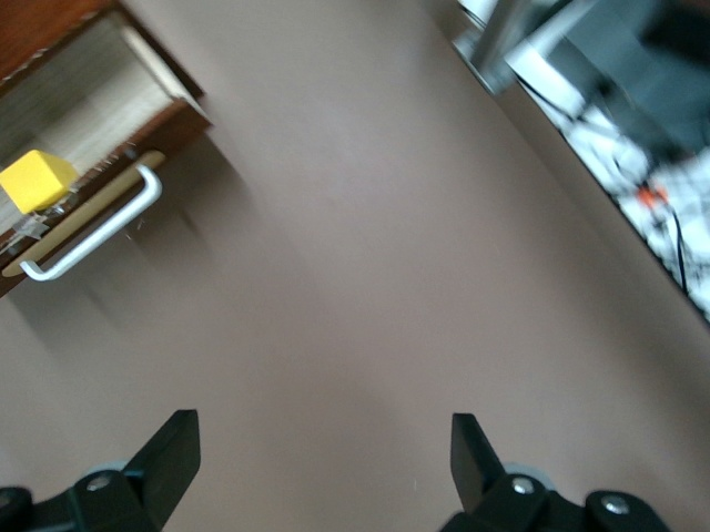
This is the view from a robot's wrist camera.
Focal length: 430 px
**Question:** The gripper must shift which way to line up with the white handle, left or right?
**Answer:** Left

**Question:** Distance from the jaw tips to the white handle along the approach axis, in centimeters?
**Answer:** About 29.6 centimetres

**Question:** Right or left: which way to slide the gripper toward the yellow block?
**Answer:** Left

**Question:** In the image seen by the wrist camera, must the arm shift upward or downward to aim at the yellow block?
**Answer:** Up

